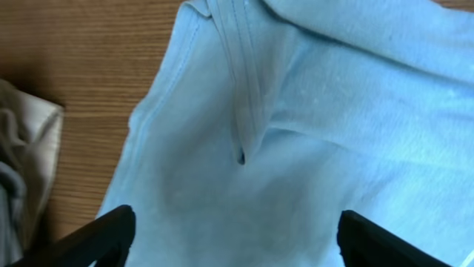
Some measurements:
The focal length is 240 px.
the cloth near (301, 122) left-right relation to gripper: Right.
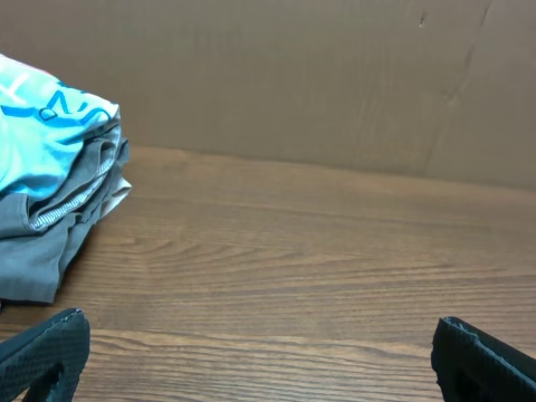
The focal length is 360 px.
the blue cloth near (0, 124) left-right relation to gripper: Left.
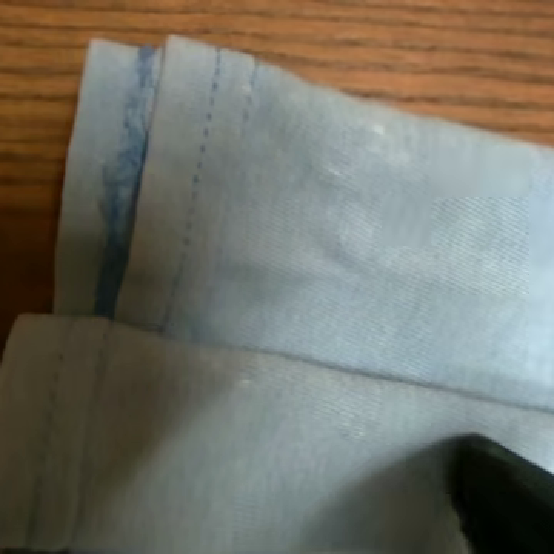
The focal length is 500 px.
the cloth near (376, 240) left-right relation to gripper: Right.
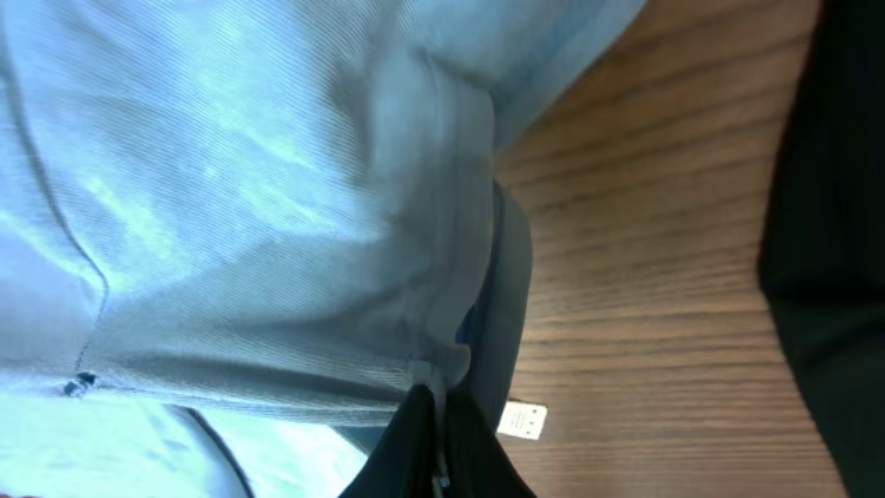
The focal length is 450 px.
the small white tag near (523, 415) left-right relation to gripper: Right.
